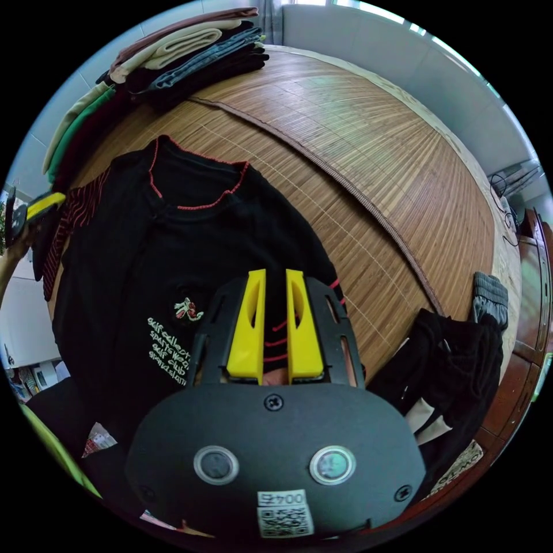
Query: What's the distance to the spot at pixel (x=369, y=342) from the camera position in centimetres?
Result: The photo places the spot at pixel (x=369, y=342) at a depth of 14.1 centimetres.
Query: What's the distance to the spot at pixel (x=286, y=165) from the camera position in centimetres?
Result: The z-distance from the camera to the spot at pixel (x=286, y=165) is 15.0 centimetres.
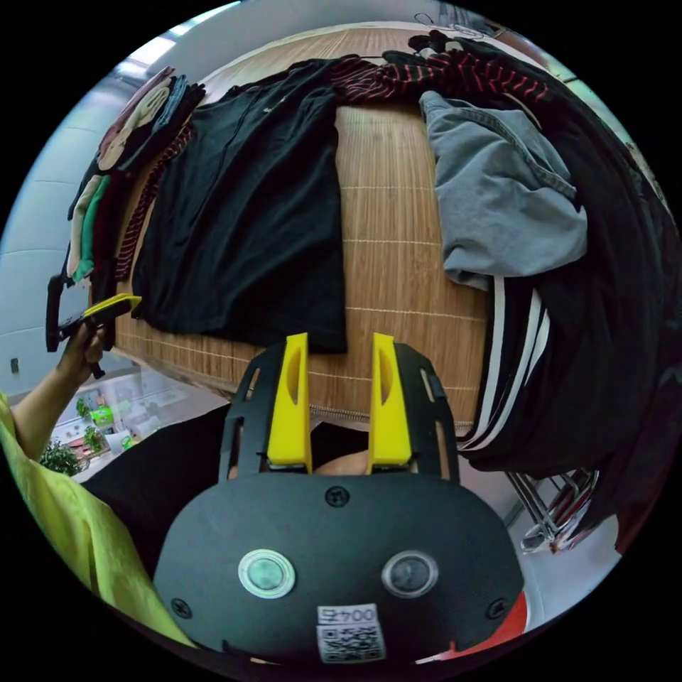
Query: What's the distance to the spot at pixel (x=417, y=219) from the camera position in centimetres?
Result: The photo places the spot at pixel (x=417, y=219) at a depth of 13.7 centimetres.
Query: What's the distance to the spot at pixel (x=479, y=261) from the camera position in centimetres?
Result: The z-distance from the camera to the spot at pixel (x=479, y=261) is 10.9 centimetres.
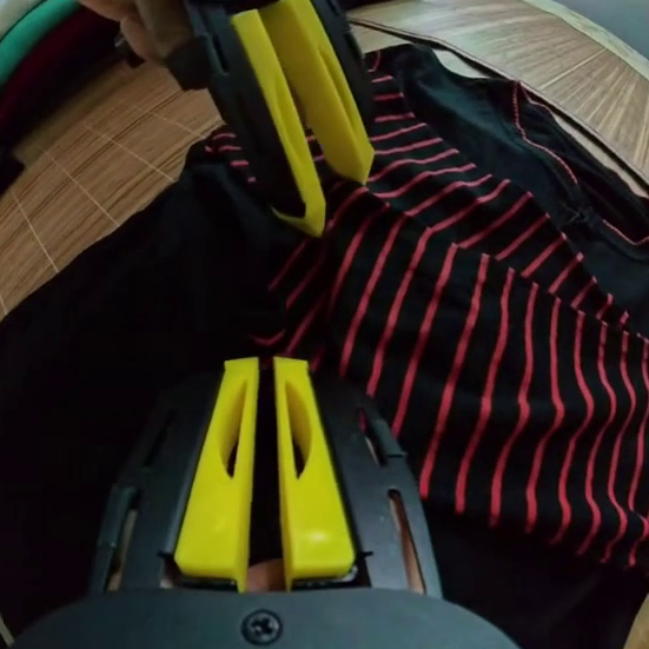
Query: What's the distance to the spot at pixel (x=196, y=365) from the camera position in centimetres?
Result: The photo places the spot at pixel (x=196, y=365) at a depth of 14.9 centimetres.
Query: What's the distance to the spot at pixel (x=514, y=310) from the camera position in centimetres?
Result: The z-distance from the camera to the spot at pixel (x=514, y=310) is 15.2 centimetres.
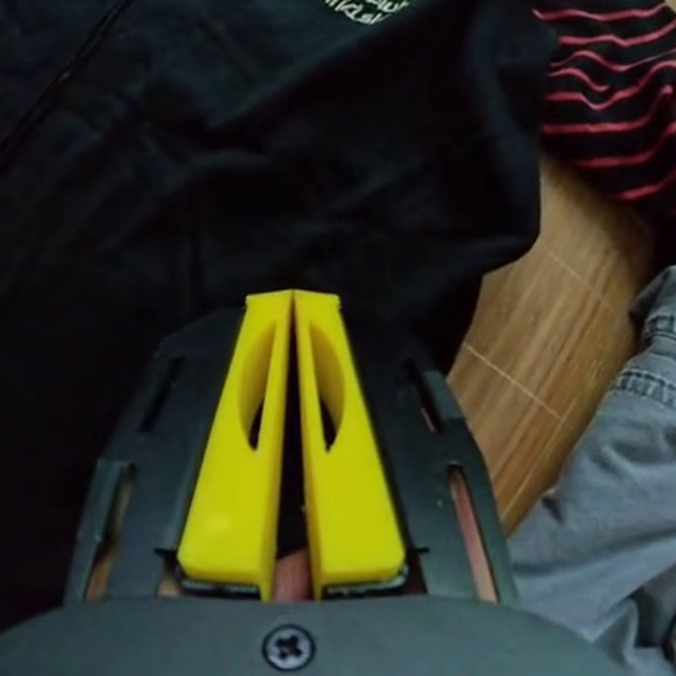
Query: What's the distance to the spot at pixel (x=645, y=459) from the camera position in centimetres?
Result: The photo places the spot at pixel (x=645, y=459) at a depth of 12.9 centimetres.
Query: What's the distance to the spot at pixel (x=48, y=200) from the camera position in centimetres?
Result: The z-distance from the camera to the spot at pixel (x=48, y=200) is 13.1 centimetres.
